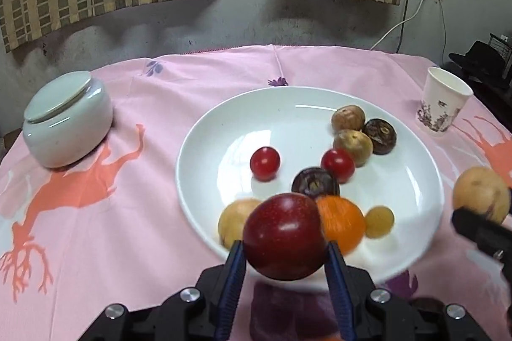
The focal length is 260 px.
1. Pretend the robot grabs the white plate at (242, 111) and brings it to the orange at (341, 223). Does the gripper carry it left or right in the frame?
right
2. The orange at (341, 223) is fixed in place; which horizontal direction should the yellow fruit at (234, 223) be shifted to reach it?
right
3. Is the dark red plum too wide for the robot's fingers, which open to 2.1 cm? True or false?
true
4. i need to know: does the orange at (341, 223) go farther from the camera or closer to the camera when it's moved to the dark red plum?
closer
